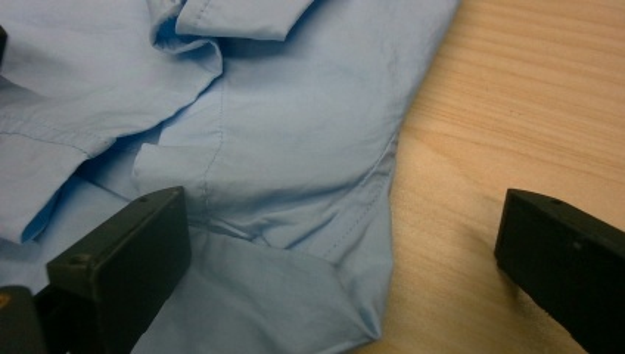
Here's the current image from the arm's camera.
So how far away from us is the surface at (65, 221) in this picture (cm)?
8.9 centimetres
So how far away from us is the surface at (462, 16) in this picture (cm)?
14.4 centimetres
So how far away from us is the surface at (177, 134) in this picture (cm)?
9.6 centimetres
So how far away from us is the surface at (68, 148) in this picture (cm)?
8.8 centimetres
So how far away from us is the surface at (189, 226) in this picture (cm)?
8.7 centimetres
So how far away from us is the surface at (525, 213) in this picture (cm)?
7.3 centimetres
